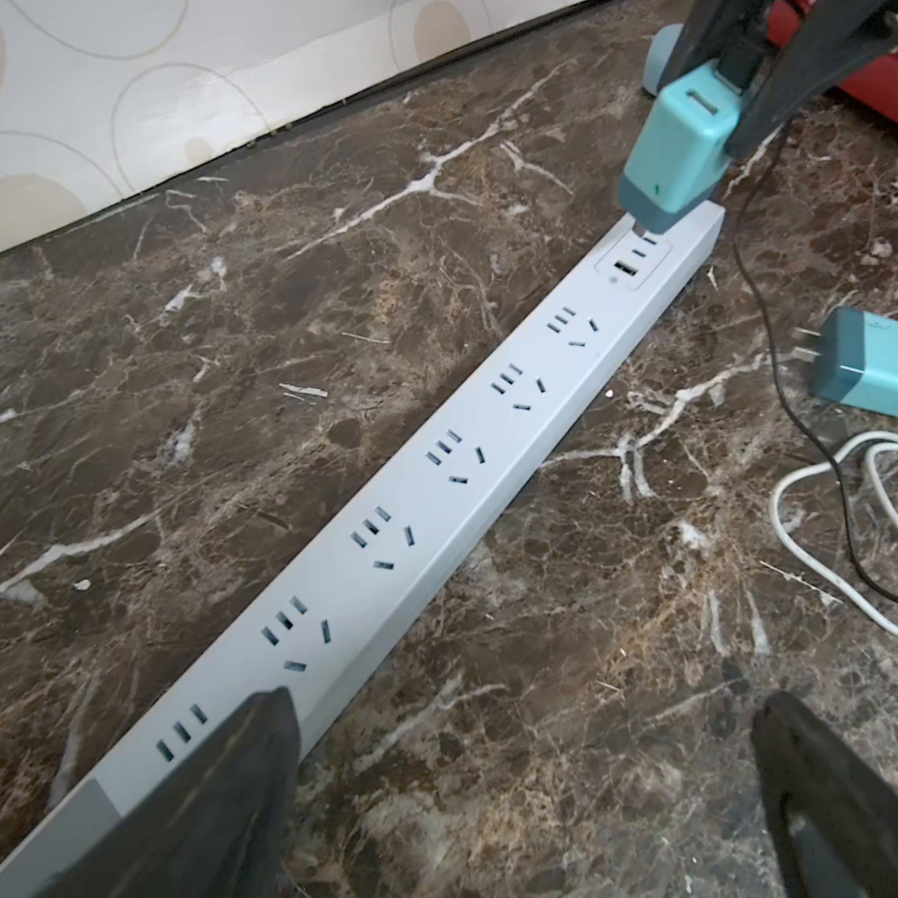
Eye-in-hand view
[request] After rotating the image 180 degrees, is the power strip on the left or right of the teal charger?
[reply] right
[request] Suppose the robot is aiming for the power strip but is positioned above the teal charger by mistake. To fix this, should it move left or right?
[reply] left
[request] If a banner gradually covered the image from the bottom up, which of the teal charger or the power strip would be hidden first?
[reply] the power strip
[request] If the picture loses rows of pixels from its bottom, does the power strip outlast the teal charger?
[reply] no
